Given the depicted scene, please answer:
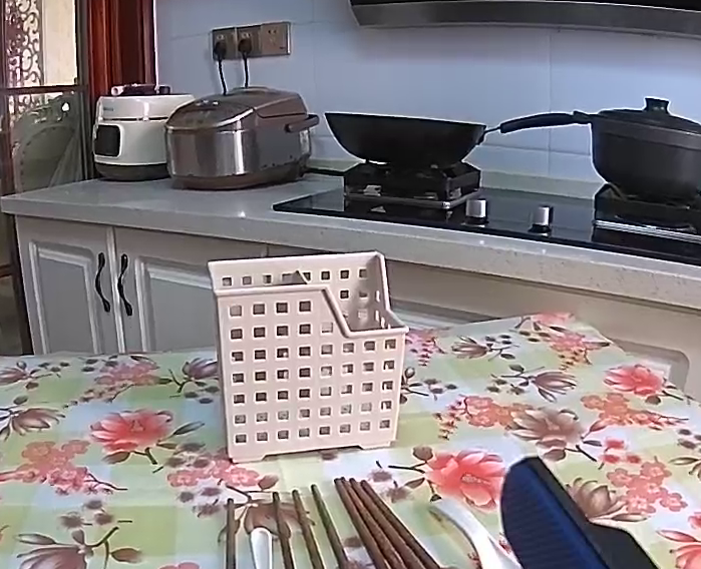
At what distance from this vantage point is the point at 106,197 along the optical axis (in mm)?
1288

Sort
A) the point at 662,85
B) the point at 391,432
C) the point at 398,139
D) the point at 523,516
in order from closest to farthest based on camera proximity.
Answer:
the point at 523,516 → the point at 391,432 → the point at 398,139 → the point at 662,85

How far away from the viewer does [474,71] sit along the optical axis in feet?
4.448

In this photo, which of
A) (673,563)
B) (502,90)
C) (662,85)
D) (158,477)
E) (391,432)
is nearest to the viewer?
(673,563)

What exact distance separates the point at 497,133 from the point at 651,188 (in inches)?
20.46

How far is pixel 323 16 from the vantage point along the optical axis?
148.7cm

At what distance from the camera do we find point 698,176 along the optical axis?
0.893 meters

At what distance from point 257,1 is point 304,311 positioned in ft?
4.509

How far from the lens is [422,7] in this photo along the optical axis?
1.258 meters

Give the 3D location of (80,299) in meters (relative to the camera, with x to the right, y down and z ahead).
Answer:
(-0.608, 0.032, 1.309)

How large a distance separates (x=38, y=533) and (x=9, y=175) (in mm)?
1439

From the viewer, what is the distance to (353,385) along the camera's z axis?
48.5 centimetres

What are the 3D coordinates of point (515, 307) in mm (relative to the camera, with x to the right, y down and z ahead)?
(232, 30, 846)

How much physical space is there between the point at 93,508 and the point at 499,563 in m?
0.290

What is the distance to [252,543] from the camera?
384 mm

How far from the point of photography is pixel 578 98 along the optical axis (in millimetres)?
1267

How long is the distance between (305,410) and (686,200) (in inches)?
30.35

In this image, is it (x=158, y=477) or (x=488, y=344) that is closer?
(x=158, y=477)

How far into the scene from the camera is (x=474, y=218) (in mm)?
967

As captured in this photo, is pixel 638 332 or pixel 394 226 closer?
pixel 638 332

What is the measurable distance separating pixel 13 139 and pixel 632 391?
1.624 meters

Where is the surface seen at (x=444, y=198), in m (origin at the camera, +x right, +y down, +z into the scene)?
(0.169, -0.150, 1.083)

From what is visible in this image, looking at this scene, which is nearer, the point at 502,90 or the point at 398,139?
the point at 398,139
